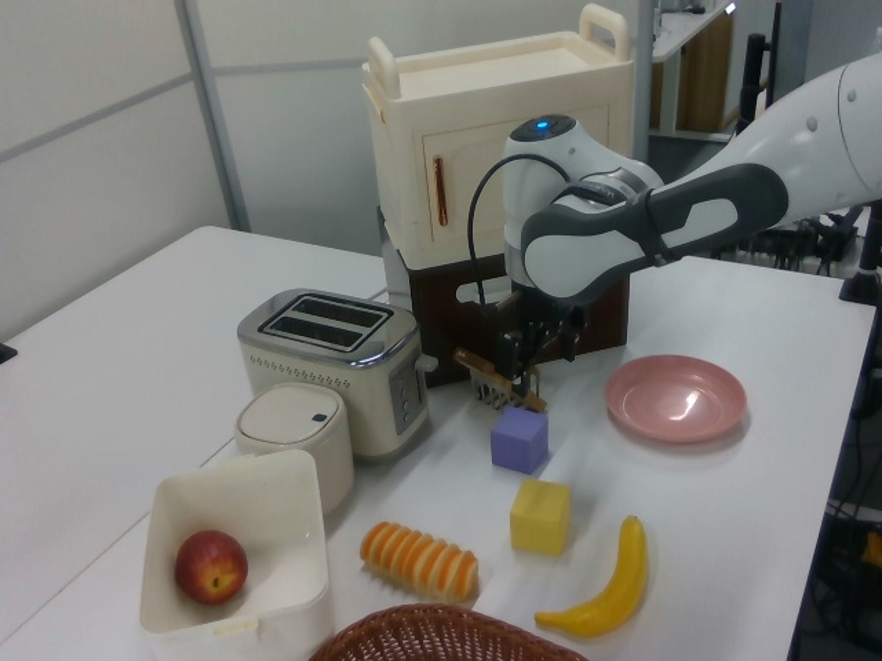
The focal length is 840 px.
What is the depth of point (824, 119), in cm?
63.8
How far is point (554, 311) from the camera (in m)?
0.97
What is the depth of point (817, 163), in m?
0.65
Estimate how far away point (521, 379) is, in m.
1.03
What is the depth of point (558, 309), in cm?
96.6
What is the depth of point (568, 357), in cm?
109.4
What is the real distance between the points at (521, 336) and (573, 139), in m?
0.25
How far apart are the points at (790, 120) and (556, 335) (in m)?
0.43
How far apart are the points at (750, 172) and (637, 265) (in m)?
0.13
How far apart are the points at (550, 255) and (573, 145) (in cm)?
13.4
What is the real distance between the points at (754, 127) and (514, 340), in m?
0.38
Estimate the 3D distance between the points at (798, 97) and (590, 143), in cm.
22.3
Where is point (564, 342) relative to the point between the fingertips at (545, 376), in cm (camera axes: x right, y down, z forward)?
2.6, -4.4, 0.8
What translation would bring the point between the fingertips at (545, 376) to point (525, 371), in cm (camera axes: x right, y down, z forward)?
-3.1, -1.0, -6.0
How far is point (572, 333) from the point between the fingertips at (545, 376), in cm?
7.0
